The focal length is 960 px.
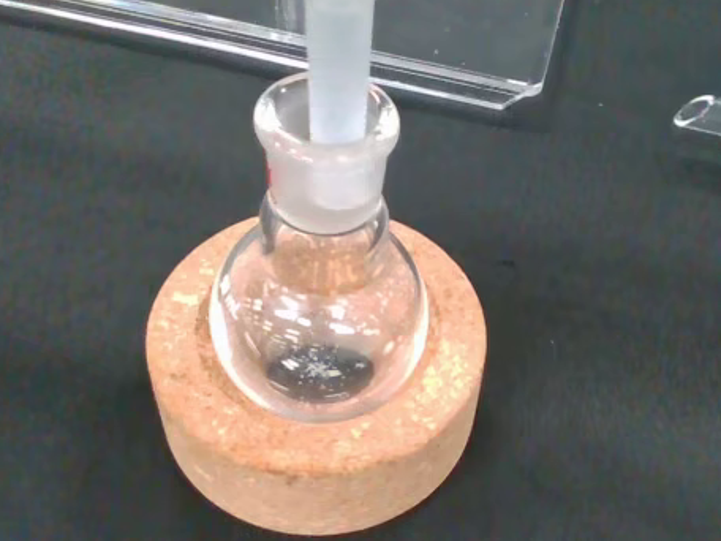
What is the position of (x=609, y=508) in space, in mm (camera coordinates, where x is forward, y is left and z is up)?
(227, -60, -57)

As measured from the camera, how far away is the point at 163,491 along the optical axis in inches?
8.95

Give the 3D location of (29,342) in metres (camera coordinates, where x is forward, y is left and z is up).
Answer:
(0.254, 0.084, -0.019)

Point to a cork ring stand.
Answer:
(318, 434)

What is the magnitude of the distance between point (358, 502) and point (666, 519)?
0.07 metres

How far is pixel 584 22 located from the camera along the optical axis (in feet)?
1.17

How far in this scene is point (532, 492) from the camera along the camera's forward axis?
0.23 m

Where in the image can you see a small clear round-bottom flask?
(318, 301)

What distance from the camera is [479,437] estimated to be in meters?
0.24

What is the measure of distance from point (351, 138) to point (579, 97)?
0.17 meters

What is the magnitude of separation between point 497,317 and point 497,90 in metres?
0.10

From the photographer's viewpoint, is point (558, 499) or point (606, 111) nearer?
point (558, 499)

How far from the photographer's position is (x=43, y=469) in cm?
23.0

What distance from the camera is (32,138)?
30.4 cm

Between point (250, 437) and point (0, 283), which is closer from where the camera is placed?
point (250, 437)

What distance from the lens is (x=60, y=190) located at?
29.0 cm

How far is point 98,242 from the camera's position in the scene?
0.28m

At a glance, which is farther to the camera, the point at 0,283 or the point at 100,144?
the point at 100,144

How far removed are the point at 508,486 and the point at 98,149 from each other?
0.531ft
